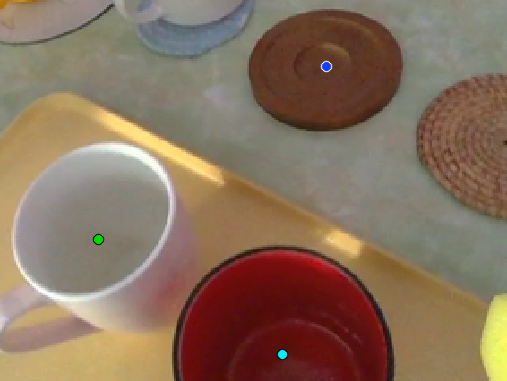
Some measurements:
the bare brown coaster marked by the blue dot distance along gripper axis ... 0.32 m
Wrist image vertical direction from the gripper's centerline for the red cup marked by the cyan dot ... Down
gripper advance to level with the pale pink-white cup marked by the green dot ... 0.20 m
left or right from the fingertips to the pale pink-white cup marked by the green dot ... Left
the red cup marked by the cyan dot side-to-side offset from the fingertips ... Right by 0.05 m
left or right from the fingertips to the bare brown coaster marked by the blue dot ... Right
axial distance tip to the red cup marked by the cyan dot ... 0.15 m
